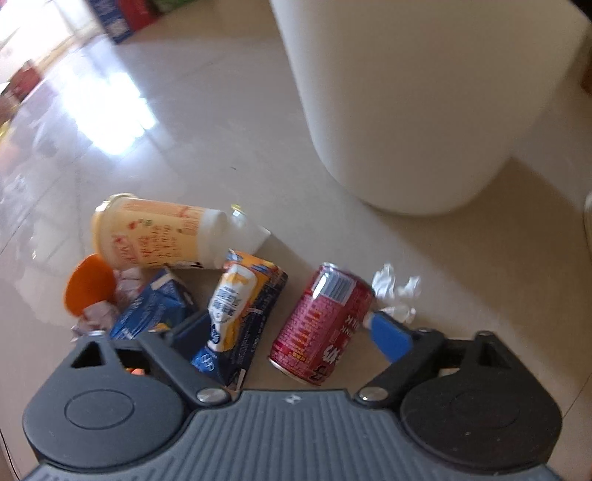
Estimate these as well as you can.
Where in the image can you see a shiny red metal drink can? (322,322)
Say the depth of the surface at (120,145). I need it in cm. 37.0 centimeters or so.
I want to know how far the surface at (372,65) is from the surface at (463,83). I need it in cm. 4.8 centimeters
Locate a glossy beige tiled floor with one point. (207,155)
